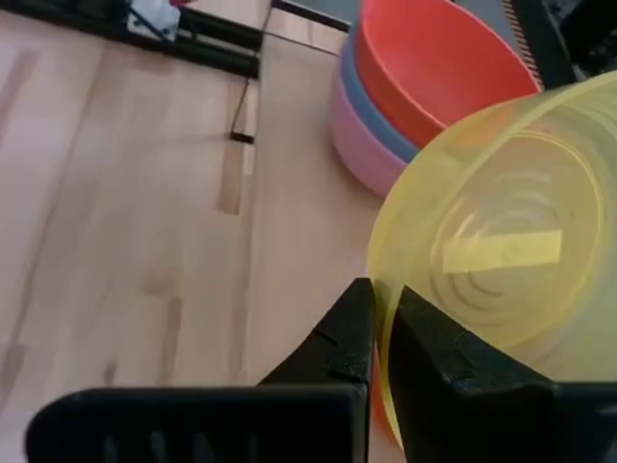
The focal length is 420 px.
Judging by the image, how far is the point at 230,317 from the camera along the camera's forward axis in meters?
0.40

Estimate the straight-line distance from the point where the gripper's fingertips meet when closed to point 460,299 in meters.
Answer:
0.04

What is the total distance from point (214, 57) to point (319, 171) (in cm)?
28.7

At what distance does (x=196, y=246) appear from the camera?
418 millimetres

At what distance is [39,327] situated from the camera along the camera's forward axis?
0.35 metres

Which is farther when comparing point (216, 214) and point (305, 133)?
point (216, 214)

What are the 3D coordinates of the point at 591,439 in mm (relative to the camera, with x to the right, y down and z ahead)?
(25, 18, 34)

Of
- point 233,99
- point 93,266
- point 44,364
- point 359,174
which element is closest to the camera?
point 359,174

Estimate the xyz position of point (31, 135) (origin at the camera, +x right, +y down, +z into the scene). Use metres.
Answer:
(-0.257, -0.089, 0.414)

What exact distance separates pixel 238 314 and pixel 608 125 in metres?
0.34

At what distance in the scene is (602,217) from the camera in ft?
0.45

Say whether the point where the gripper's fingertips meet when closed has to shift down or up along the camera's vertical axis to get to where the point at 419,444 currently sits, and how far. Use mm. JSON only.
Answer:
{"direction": "down", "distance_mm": 19}

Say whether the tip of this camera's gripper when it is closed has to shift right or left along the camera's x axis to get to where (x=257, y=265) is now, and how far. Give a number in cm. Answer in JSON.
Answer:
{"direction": "left", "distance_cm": 5.2}

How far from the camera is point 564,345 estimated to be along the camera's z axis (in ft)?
0.47

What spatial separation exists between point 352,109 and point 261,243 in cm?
10.4

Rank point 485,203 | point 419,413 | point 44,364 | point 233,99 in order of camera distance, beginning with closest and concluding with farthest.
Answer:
point 419,413 → point 485,203 → point 44,364 → point 233,99

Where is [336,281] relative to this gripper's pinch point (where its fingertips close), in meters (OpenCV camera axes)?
(-0.001, 0.014, 0.173)

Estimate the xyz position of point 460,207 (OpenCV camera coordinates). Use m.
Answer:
(0.048, -0.007, 0.127)

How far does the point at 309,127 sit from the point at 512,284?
23.1cm

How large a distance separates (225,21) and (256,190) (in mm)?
349

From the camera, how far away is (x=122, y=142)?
442 mm

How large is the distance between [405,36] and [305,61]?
0.305ft

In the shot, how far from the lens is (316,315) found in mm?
265

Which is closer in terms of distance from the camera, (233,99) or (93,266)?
(93,266)

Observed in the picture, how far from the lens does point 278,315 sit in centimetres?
25.7

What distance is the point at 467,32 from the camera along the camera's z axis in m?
0.32

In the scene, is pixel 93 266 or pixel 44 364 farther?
pixel 93 266
